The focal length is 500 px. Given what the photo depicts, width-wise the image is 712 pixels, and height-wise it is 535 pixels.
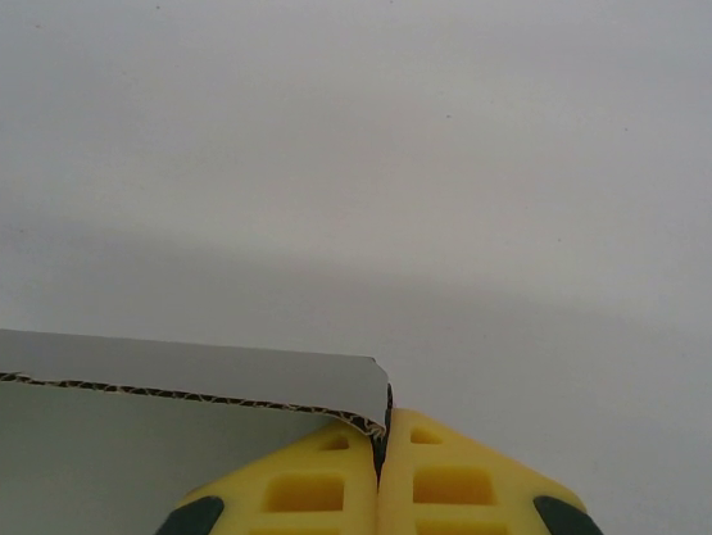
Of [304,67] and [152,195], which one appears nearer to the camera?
[152,195]

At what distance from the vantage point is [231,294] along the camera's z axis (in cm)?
24.3

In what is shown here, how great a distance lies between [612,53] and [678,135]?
0.070 m

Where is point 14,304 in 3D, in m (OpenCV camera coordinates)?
(-0.168, 0.018, 0.250)

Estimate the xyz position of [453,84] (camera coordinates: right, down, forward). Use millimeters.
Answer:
(58, -110, 294)

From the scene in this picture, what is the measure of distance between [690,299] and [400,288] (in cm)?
13.2

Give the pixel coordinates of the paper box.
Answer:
(154, 371)

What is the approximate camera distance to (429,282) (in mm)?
237

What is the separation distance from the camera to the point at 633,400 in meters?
0.204

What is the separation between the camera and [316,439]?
8.2 centimetres

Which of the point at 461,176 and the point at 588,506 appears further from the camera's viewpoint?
the point at 461,176

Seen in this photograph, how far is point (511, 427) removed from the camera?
0.204m

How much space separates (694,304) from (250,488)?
226mm

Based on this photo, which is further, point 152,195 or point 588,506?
point 152,195

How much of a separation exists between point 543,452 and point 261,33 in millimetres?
297

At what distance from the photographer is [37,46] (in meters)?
0.341

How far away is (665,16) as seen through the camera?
0.307m

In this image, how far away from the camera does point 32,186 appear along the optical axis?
0.934ft
